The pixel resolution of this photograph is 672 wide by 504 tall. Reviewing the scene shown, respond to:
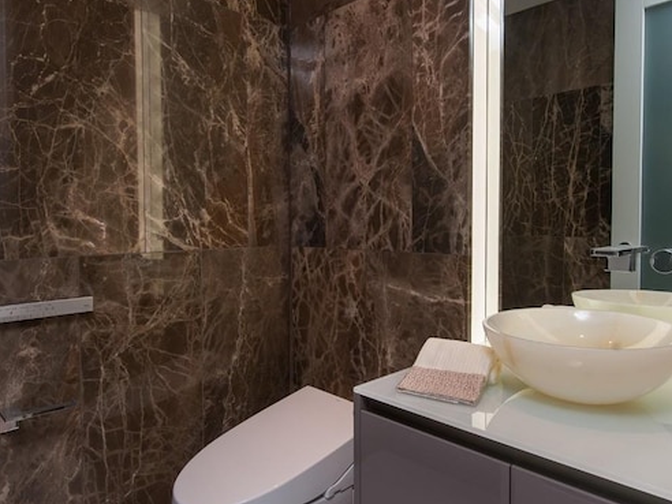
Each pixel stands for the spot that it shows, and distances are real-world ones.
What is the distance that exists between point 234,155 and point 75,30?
584 mm

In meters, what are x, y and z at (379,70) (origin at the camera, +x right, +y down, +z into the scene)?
(0.14, -0.59, 1.57)

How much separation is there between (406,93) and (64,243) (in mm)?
1097

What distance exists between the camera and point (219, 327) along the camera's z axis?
171 cm

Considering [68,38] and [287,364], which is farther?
[287,364]

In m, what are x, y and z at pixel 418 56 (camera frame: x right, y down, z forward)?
(0.25, -0.59, 1.46)

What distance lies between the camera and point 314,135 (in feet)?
5.98

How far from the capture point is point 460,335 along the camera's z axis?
53.9 inches

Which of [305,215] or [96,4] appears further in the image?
[305,215]

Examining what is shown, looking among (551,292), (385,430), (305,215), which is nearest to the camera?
(385,430)

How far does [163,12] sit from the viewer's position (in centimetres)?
155

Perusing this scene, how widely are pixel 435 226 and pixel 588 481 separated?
0.86 meters

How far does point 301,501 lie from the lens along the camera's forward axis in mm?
1204

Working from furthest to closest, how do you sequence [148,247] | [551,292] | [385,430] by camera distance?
[148,247]
[551,292]
[385,430]

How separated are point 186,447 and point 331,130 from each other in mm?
1218

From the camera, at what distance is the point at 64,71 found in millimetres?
1366

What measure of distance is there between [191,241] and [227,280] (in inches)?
7.7

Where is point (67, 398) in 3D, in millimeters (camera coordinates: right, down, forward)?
(-772, 422, 1393)

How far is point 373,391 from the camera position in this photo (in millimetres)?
955

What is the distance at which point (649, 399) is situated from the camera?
89 centimetres

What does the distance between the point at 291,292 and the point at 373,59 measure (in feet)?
3.04

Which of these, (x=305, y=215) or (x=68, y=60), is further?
(x=305, y=215)

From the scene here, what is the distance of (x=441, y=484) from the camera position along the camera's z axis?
808 mm
